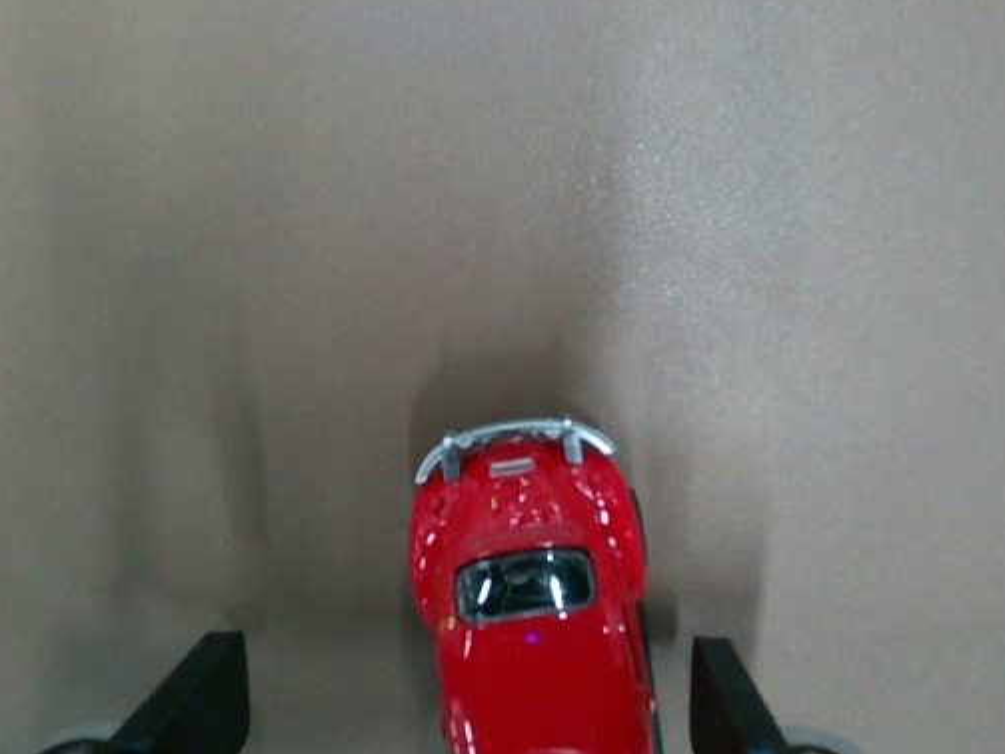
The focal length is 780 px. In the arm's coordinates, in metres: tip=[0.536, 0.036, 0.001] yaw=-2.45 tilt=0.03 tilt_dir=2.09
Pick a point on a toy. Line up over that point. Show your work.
Toy: at (526, 539)
Spot straight below the gripper: (477, 658)
Offset right in the image ≈ 0.011 m
Offset up in the image ≈ 0.035 m
Image right, in the arm's axes = (cos(yaw), sin(yaw)) = (cos(-2.45), sin(-2.45)) = (-0.770, -0.638)
Image up, in the arm's axes = (-sin(yaw), cos(yaw)) = (0.638, -0.770)
Move = offset right × image right + offset up × image up = 0.011 × (-0.770, -0.638) + 0.035 × (0.638, -0.770) = (0.014, -0.034) m
Target = tip + move = (0.536, 0.036) + (0.014, -0.034) = (0.550, 0.002) m
Distance to move = √(0.014² + (-0.034)²) = 0.037 m
Already lined up (within 0.02 m)? 0.037 ≥ 0.02, so no
